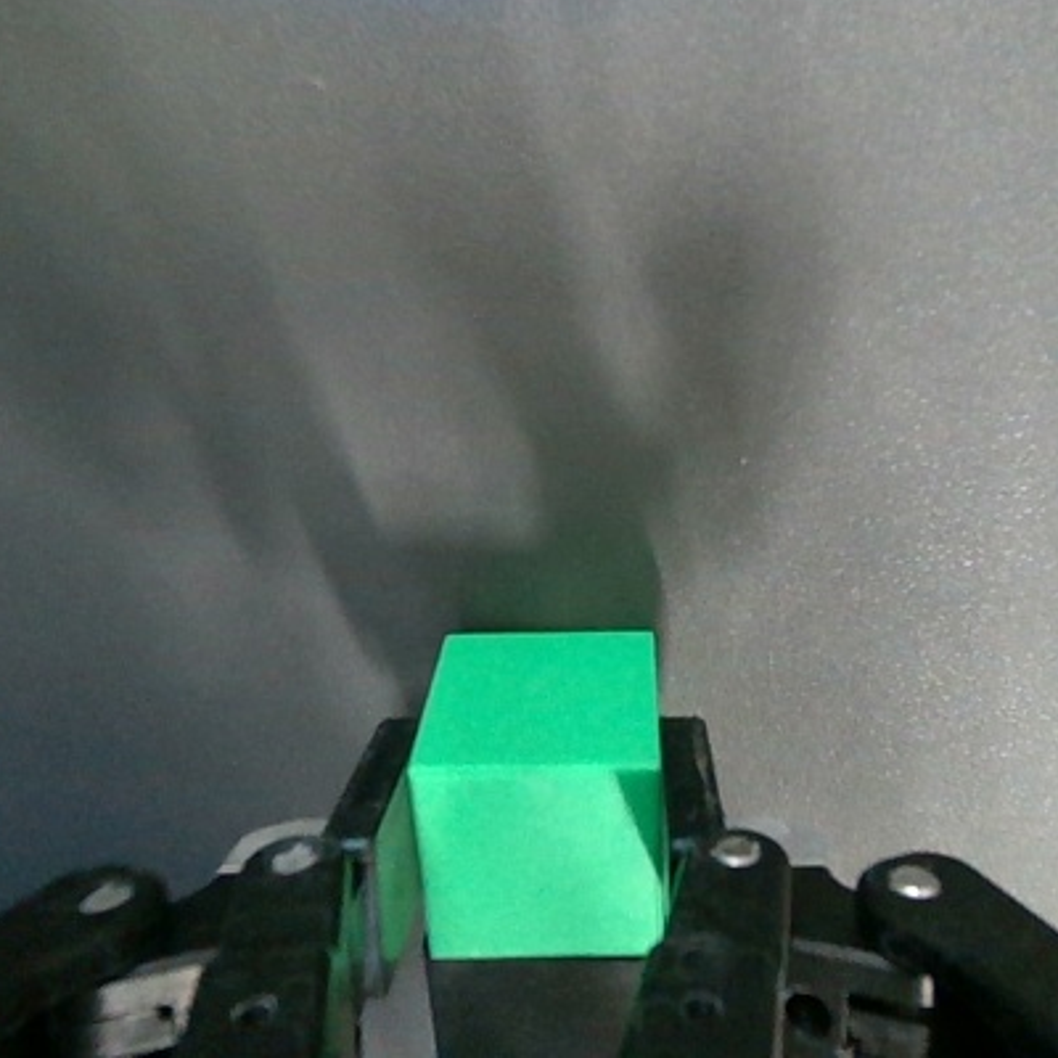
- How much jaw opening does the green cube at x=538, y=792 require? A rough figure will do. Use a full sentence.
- To fit around the green cube at x=538, y=792, the fingers should spread 3 centimeters.
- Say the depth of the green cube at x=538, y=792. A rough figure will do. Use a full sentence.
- The distance from the camera to the green cube at x=538, y=792 is 14 centimeters.
